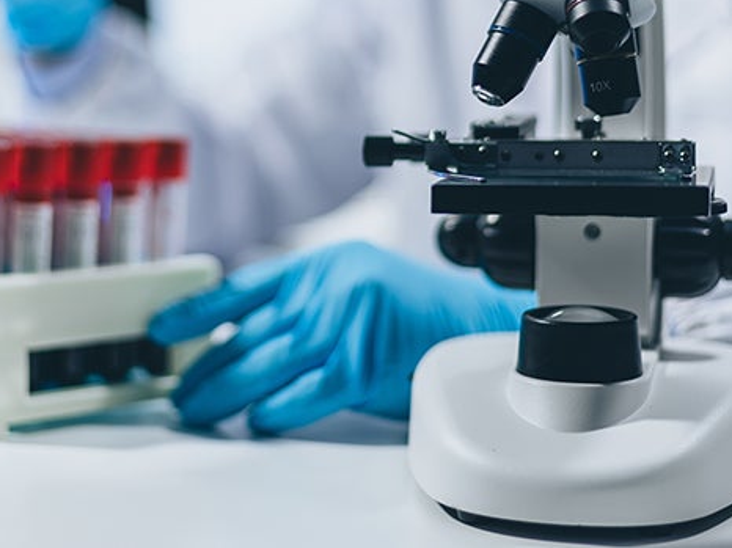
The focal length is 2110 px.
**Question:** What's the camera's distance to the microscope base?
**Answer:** 77.6 centimetres

